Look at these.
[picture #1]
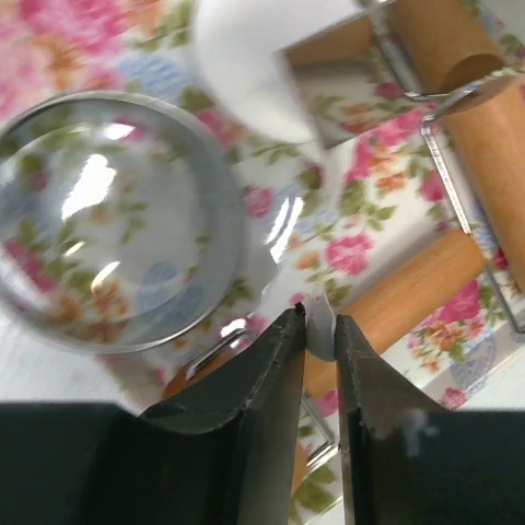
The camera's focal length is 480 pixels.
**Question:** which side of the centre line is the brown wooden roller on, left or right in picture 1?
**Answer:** right

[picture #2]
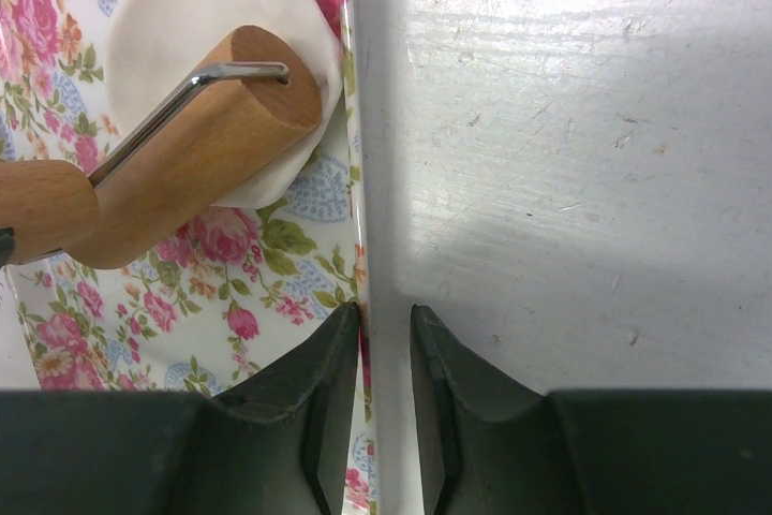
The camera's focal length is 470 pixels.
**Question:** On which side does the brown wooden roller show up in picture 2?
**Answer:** left

